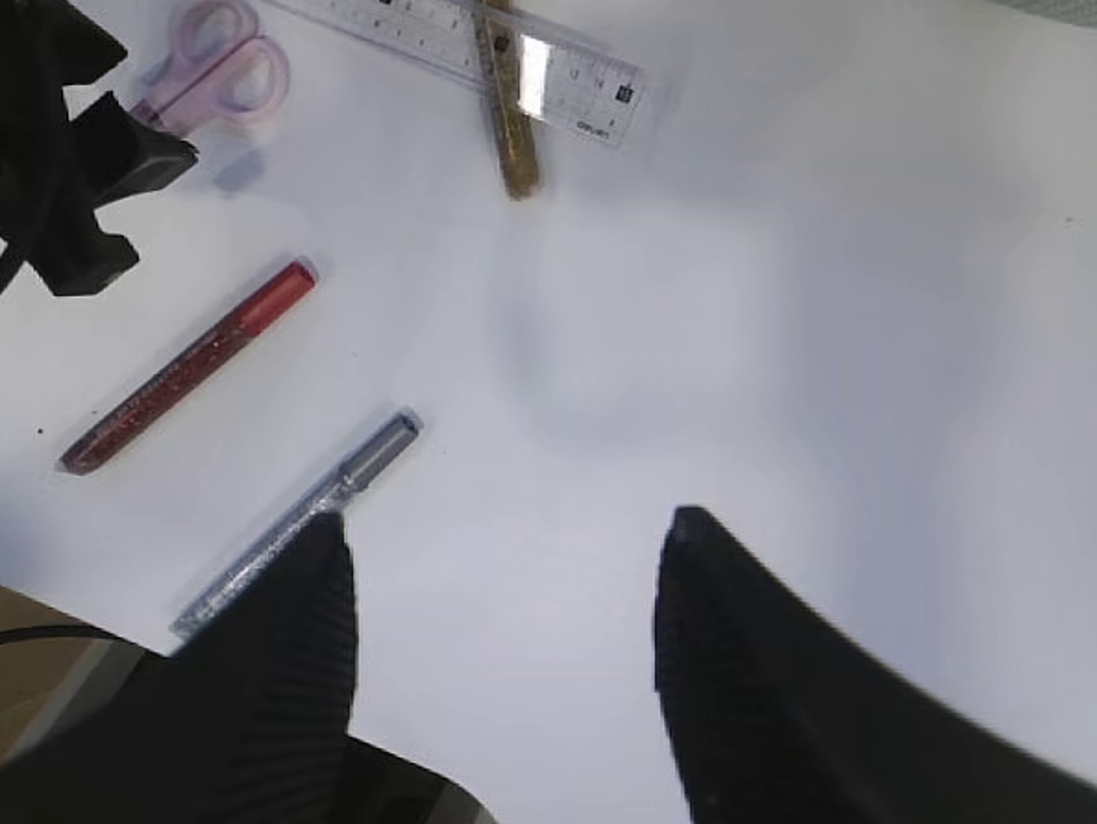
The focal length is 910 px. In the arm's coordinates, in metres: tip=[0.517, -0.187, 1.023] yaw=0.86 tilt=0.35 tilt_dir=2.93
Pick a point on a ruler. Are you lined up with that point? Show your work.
Ruler: at (572, 87)
Spot straight below the gripper: (591, 338)
Gap right in the image ≈ -0.008 m
Gap up in the image ≈ 0.092 m
Image right, in the arm's axes = (cos(yaw), sin(yaw)) = (cos(0.86), sin(0.86)) = (0.652, 0.758)
Image up, in the arm's axes = (-sin(yaw), cos(yaw)) = (-0.758, 0.652)
Move = gap right · image right + gap up · image up = -0.008 · (0.652, 0.758) + 0.092 · (-0.758, 0.652) = (-0.075, 0.054) m
Goal = tip + move = (0.517, -0.187) + (-0.075, 0.054) = (0.442, -0.133) m
Distance to move = √((-0.075)² + 0.054²) = 0.092 m
Lined up (within 0.02 m)? 0.092 ≥ 0.02, so no
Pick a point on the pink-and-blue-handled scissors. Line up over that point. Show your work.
Pink-and-blue-handled scissors: at (219, 50)
Spot straight below the gripper: (591, 338)
Gap right in the image ≈ -0.149 m
Gap up in the image ≈ 0.110 m
Image right, in the arm's axes = (cos(yaw), sin(yaw)) = (cos(0.86), sin(0.86)) = (0.652, 0.758)
Image up, in the arm's axes = (-sin(yaw), cos(yaw)) = (-0.758, 0.652)
Move = gap right · image right + gap up · image up = -0.149 · (0.652, 0.758) + 0.110 · (-0.758, 0.652) = (-0.181, -0.041) m
Goal = tip + move = (0.517, -0.187) + (-0.181, -0.041) = (0.336, -0.228) m
Distance to move = √((-0.181)² + (-0.041)²) = 0.186 m
Lined up to begin with (within 0.02 m)? 0.186 ≥ 0.02, so no
